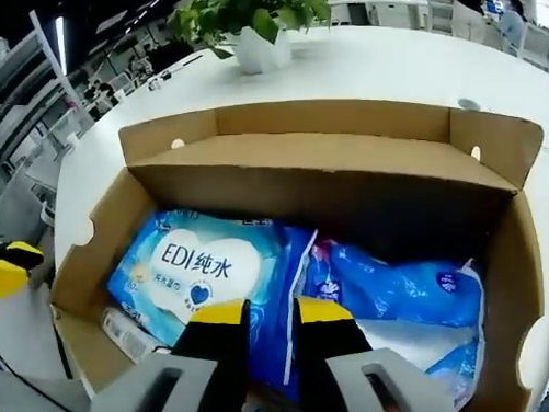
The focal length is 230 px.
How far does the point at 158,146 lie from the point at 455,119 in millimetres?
305

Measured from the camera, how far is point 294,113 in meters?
0.248

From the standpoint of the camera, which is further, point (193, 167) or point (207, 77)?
point (207, 77)

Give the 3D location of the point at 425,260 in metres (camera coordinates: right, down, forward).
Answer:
(0.087, 0.032, 0.110)

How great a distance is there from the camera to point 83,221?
334mm

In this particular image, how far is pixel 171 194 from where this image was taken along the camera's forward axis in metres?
0.190

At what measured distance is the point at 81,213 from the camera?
0.359 metres

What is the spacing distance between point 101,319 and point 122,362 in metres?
0.054

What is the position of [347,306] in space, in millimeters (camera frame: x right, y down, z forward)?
(38, 52, 108)

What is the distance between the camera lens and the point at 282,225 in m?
0.152

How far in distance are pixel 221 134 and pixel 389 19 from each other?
2.955 m

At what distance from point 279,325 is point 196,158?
129 millimetres

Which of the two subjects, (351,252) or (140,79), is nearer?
(351,252)

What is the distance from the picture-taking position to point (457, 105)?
0.234 meters

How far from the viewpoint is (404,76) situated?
316mm

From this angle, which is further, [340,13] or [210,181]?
[340,13]

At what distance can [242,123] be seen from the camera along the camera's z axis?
280mm

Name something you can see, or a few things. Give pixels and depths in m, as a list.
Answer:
- blue wet-wipe pack marked EDI (197, 267): 0.160 m
